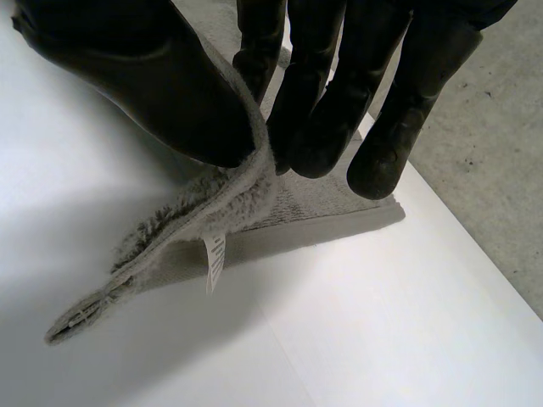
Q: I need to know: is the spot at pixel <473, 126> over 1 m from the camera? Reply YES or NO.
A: NO
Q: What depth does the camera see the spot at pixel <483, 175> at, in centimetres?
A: 56.9 cm
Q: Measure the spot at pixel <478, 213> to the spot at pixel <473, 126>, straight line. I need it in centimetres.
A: 15.0 cm
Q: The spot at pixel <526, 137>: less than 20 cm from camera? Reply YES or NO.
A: NO
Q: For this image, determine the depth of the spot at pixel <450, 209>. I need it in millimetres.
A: 604 mm
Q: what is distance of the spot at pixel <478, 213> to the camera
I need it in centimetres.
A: 57.8 cm
